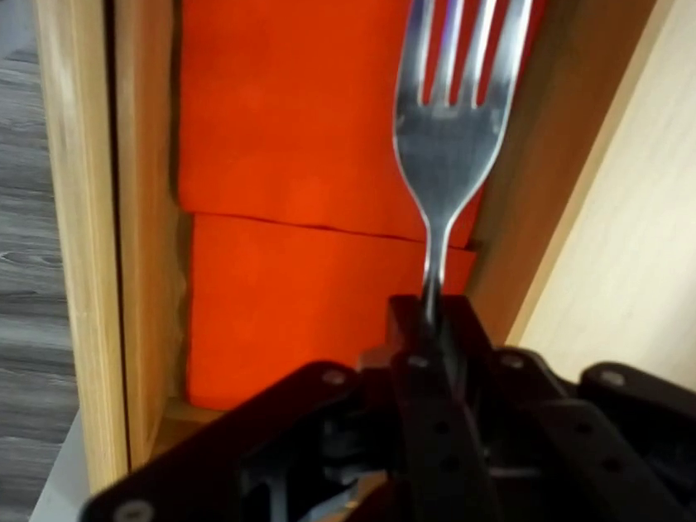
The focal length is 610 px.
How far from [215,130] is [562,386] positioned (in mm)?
173

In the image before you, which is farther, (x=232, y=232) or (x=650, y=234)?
(x=650, y=234)

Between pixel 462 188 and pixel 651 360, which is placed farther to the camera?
pixel 651 360

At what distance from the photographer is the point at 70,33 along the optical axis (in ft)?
0.52

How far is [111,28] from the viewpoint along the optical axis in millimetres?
174

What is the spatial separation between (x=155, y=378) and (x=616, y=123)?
0.727 feet

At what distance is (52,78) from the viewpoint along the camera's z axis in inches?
6.50

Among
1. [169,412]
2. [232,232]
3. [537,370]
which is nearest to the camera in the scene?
[537,370]

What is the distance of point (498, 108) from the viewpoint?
6.07 inches

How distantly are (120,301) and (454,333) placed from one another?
141mm

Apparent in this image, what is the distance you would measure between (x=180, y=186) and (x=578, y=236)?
0.18 metres

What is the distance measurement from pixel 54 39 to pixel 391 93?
123 mm

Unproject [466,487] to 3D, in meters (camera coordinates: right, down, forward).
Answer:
(0.016, 0.031, 0.083)

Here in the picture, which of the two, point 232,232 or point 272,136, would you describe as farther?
point 232,232

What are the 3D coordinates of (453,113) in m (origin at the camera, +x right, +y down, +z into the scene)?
(0.026, -0.037, 0.154)

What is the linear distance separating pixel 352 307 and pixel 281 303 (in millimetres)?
34

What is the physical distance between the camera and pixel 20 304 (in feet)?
3.98

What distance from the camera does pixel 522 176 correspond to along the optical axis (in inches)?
9.34

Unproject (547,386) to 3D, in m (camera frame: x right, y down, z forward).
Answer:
(0.039, 0.025, 0.120)

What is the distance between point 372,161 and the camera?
9.95 inches

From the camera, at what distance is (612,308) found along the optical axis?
1.036ft

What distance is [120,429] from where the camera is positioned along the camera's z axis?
26.1 centimetres

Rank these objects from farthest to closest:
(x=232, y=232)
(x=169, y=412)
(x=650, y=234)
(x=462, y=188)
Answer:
(x=169, y=412)
(x=650, y=234)
(x=232, y=232)
(x=462, y=188)
